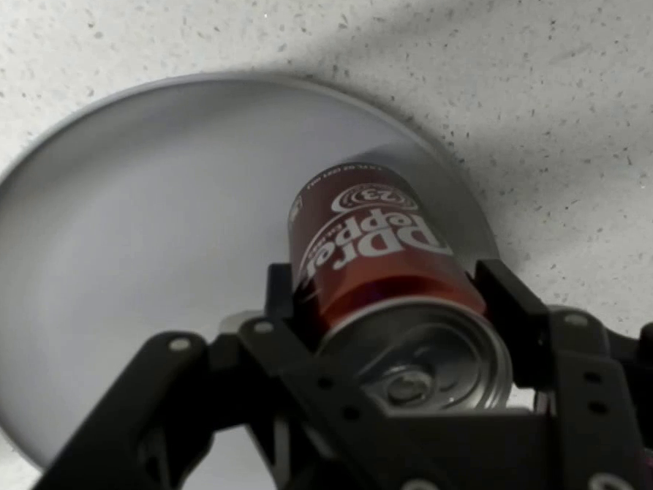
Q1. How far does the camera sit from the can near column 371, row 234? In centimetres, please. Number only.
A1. 15.7

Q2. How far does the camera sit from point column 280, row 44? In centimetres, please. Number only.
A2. 21.9

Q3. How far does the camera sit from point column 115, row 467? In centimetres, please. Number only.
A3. 8.0

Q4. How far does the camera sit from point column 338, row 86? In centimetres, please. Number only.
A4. 23.0

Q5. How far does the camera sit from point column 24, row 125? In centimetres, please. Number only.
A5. 21.9

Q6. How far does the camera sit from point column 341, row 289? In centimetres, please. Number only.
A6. 14.1

